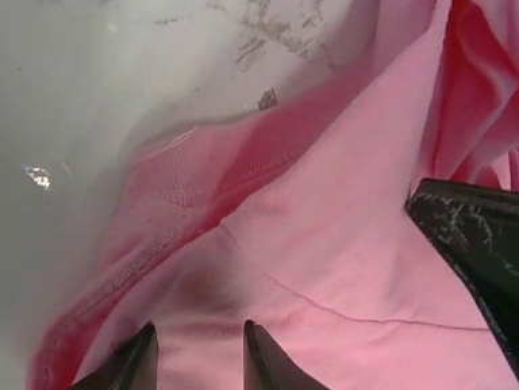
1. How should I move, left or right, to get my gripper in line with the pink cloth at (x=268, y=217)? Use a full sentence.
Relative to the end effector, the pink cloth at (x=268, y=217) falls on the right.
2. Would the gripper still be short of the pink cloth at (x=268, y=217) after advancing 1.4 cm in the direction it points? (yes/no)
yes
